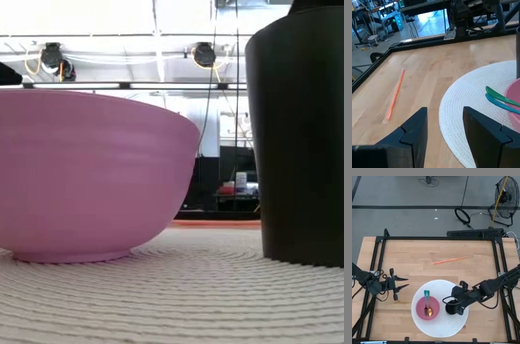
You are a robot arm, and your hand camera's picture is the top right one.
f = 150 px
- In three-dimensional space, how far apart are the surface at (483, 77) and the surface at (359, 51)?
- 472.0 centimetres.
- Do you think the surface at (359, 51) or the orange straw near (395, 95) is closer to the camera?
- The orange straw near (395, 95).
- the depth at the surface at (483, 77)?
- 42.4 centimetres.
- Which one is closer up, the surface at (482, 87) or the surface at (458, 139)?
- The surface at (458, 139).
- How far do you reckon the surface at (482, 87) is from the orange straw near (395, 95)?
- 24.9 centimetres.
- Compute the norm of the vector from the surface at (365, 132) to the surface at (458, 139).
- 22.1 centimetres.
